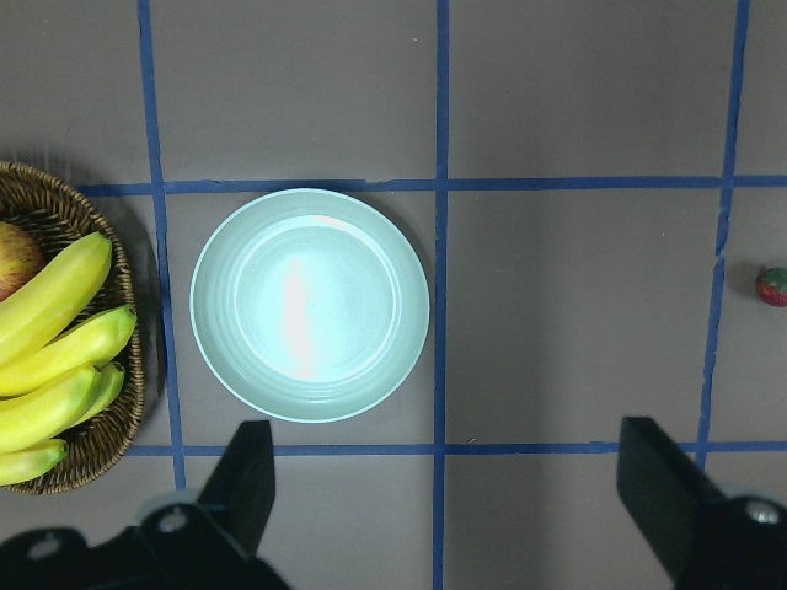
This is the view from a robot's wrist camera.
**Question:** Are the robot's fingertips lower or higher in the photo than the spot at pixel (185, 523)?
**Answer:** The robot's fingertips are higher in the photo.

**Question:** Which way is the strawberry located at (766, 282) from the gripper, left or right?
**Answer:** I'd say right.

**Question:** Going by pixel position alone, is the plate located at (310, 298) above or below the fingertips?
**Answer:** In the picture, the plate located at (310, 298) is above the fingertips.

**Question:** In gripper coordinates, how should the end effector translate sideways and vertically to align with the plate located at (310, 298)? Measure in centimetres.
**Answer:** Shift 9.9 centimeters to the left and 3.5 centimeters down.

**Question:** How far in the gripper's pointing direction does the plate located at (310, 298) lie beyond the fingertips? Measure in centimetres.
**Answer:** 33.3 centimeters along the approach axis.

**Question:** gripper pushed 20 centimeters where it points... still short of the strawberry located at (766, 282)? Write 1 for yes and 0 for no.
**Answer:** 1

